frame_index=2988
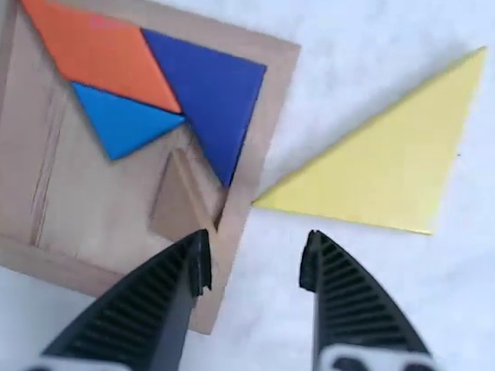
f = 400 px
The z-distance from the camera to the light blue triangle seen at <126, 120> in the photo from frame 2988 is 0.157 m.
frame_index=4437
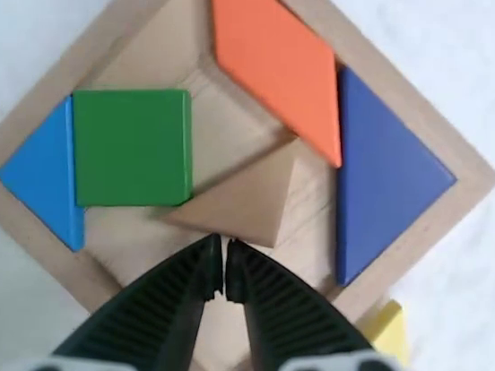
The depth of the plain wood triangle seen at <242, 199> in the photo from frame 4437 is 0.133 m.
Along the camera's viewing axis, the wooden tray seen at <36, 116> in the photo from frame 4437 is 0.132 m out.
